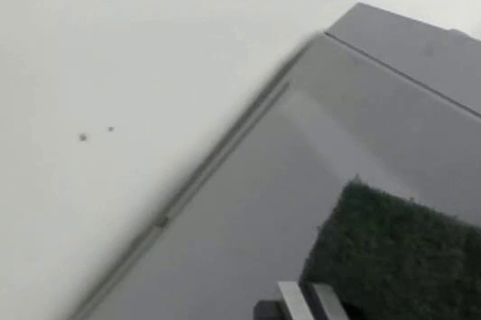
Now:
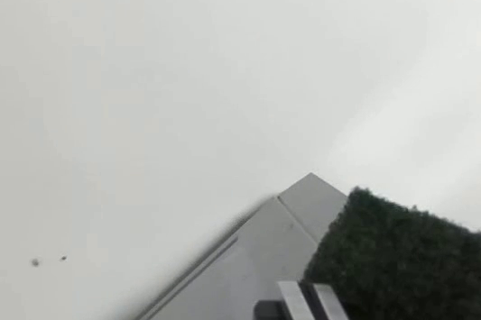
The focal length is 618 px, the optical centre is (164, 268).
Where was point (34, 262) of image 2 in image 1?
[84, 136]
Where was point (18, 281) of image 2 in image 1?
[70, 158]
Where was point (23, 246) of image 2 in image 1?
[71, 121]
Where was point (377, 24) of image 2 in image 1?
out of view
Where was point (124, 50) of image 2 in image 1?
out of view
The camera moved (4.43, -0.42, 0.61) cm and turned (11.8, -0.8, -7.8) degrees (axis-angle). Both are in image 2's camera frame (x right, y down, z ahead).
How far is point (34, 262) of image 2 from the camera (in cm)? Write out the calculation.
Same point in image 1: (84, 136)
Lens distortion: small
Corrected for the turn = (84, 136) rotated by (-11.8, 0.8, 7.8) degrees = (104, 256)
Shift in x = 104 - 34 = 70 px
Pixels from centre = 104 - 164 = -60 px
Depth = (focal length · move right - pixels from centre · move ahead) / shift = (618 · 4.43 - (-60) · 0.61) / 70 = (2737.74 - (-36.6)) / 70 = 2774.34 / 70 = 39.6 cm
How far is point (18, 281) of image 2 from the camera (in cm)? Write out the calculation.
Same point in image 1: (70, 158)
Lens distortion: small
Corrected for the turn = (70, 158) rotated by (-11.8, 0.8, 7.8) degrees = (87, 275)
Shift in x = 87 - 18 = 69 px
Pixels from centre = 87 - 164 = -77 px
Depth = (focal length · move right - pixels from centre · move ahead) / shift = (618 · 4.43 - (-77) · 0.61) / 69 = (2737.74 - (-46.97)) / 69 = 2784.71 / 69 = 40.4 cm
